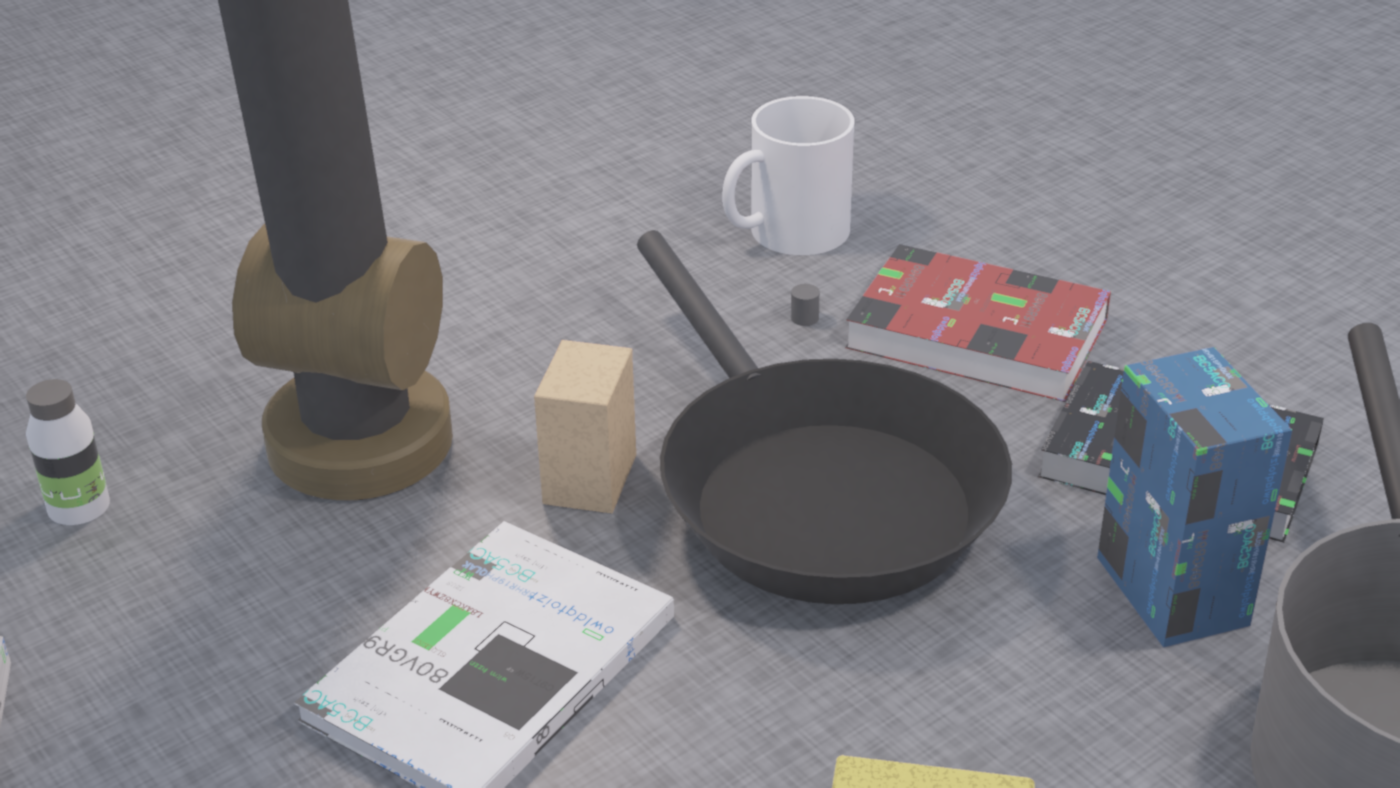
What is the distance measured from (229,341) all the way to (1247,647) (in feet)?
2.63

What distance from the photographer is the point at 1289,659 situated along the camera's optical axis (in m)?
1.07

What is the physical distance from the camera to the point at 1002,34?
1.95m

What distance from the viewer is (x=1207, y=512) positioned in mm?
1174

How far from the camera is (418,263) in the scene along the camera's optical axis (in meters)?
1.32

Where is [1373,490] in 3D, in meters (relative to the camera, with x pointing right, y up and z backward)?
(0.472, -0.068, -1.360)

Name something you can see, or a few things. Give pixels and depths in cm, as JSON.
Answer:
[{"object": "pan", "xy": [825, 465], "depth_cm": 138.3}, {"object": "bottle", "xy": [65, 454], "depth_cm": 131.2}]

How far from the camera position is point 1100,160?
173.9 centimetres

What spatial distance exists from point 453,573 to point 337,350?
0.555ft

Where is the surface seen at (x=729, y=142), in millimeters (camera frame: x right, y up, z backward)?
(27, 230, -1774)

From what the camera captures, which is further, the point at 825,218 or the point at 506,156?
the point at 506,156

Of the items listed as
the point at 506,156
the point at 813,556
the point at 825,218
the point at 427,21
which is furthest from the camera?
the point at 427,21

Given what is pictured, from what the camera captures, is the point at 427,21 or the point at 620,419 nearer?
the point at 620,419

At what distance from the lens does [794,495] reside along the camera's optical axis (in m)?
1.36

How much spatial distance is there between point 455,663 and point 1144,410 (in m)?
0.46

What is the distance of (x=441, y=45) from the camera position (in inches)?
76.44

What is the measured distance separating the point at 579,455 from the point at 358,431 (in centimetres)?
16.2

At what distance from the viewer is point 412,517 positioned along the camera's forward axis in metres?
1.35
